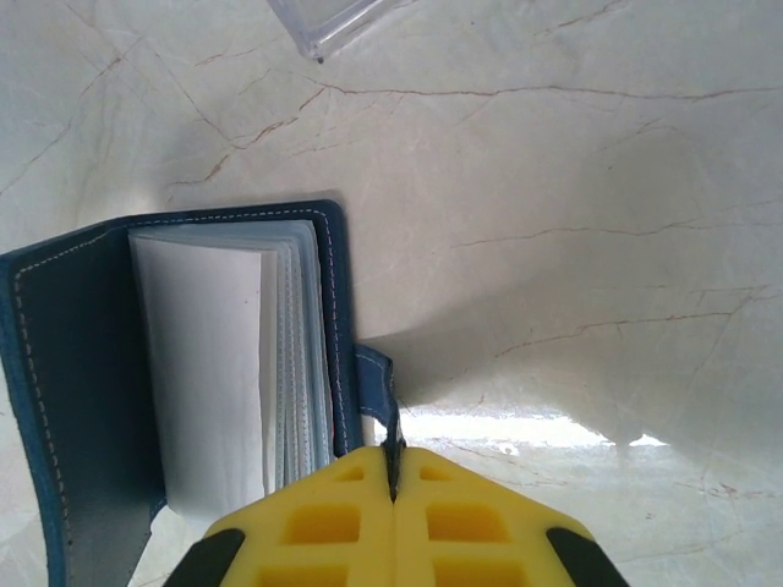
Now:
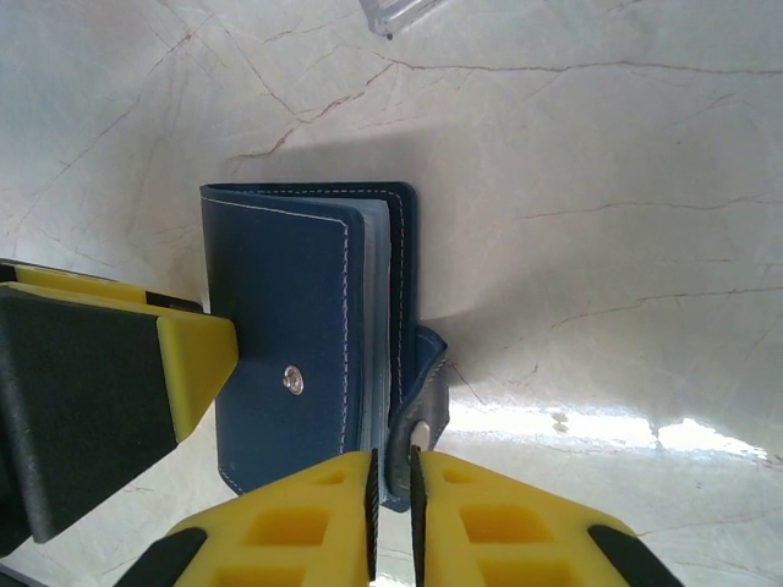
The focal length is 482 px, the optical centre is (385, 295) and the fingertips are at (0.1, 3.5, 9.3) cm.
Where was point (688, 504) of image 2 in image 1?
[639, 535]
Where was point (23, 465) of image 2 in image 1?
out of view
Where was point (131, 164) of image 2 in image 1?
[64, 192]
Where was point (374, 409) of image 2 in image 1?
[317, 437]
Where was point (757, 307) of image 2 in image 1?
[696, 333]
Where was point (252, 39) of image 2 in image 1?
[183, 63]
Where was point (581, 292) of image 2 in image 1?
[523, 321]
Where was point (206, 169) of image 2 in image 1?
[141, 197]
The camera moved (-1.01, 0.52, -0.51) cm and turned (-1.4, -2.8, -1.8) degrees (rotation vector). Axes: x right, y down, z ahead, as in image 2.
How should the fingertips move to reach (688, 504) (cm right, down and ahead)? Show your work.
Same point in image 1: (639, 535)
Lens distortion: small
Without the rotation = (639, 535) rotated by (1.4, 2.8, 1.8) degrees = (659, 535)
Disparity in y = 535 - 504 = 31 px
Pixels from centre = 535 - 295 = 240 px
Depth = (focal length · move down - pixels from centre · move ahead) / disparity = (482 · 0.52 - 240 · (-0.51)) / 31 = (250.64 - (-122.4)) / 31 = 373.04 / 31 = 12.0 cm
Right of the camera = (x - centre x) · depth / focal length = (688 - 385) · 12.0 / 482 = 7.5 cm
Down from the camera = (y - centre y) · depth / focal length = (504 - 295) · 12.0 / 482 = 5.2 cm
From the fingertips = (right, down, depth) - fingertips = (7.5, 5.2, 12.0) - (0.1, 3.5, 9.3) = (7.4, 1.7, 2.7) cm
Between the fingers? no
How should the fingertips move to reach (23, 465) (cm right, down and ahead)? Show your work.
Same point in image 1: out of view, so can't triangulate
Depth by eye ≈ 10.8 cm
Right of the camera = (x - centre x) · depth / focal length = (23 - 385) · 10.8 / 482 = -8.1 cm
Down from the camera = (y - centre y) · depth / focal length = (465 - 295) · 10.8 / 482 = 3.8 cm
From the fingertips = (right, down, depth) - fingertips = (-8.1, 3.8, 10.8) - (0.1, 3.5, 9.3) = (-8.2, 0.3, 1.5) cm
Between the fingers? no
